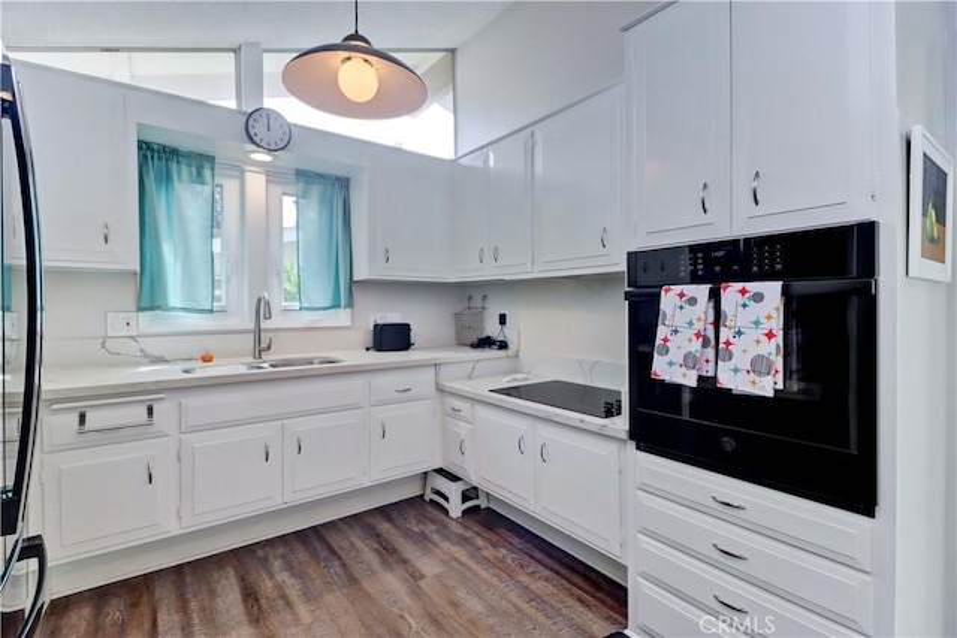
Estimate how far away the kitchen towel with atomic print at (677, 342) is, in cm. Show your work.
Edges: (688, 284), (676, 384)
Actual size ≈ 32.2 cm
Size in the image = √((688 − 676)² + (384 − 284)²) = 101 px
Focal length ≈ 470 px
Depth = focal length × actual size ÷ size in the image = 470 × 32.2 ÷ 101 = 149.8 cm
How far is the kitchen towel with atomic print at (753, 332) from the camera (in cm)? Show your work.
Edges: (750, 282), (749, 395)
Actual size ≈ 32.0 cm
Size in the image = √((750 − 749)² + (395 − 282)²) = 113 px
Depth = focal length × actual size ÷ size in the image = 470 × 32.0 ÷ 113 = 133.1 cm
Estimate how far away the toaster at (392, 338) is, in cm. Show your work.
Edges: (371, 336), (411, 336)
Actual size ≈ 26.2 cm
Size in the image = 411 − 371 = 40 px
Depth = focal length × actual size ÷ size in the image = 470 × 26.2 ÷ 40 = 307.9 cm
